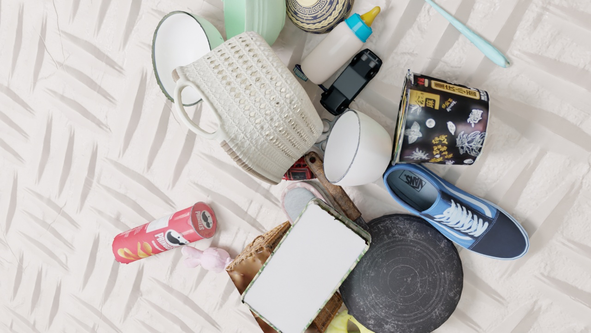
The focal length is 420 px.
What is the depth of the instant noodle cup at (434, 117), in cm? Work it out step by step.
Edges: (397, 116), (488, 116)
Actual size across the view ~ 12.8 cm
Size in pixels = 488 - 397 = 91 px
Depth = focal length * actual size / size in pixels = 420 * 12.8 / 91 = 59.1 cm
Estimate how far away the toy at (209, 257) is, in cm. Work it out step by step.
Edges: (181, 250), (232, 260)
Actual size across the view ~ 10.3 cm
Size in pixels = sqrt((232 - 181)**2 + (260 - 250)**2) = 52 px
Depth = focal length * actual size / size in pixels = 420 * 10.3 / 52 = 83.2 cm
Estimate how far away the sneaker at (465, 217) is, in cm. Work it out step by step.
Edges: (384, 174), (527, 251)
Actual size across the view ~ 24.2 cm
Size in pixels = sqrt((527 - 384)**2 + (251 - 174)**2) = 162 px
Depth = focal length * actual size / size in pixels = 420 * 24.2 / 162 = 62.7 cm
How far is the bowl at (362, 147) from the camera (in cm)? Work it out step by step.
Edges: (354, 109), (354, 186)
Actual size across the view ~ 11.6 cm
Size in pixels = 186 - 109 = 77 px
Depth = focal length * actual size / size in pixels = 420 * 11.6 / 77 = 63.3 cm
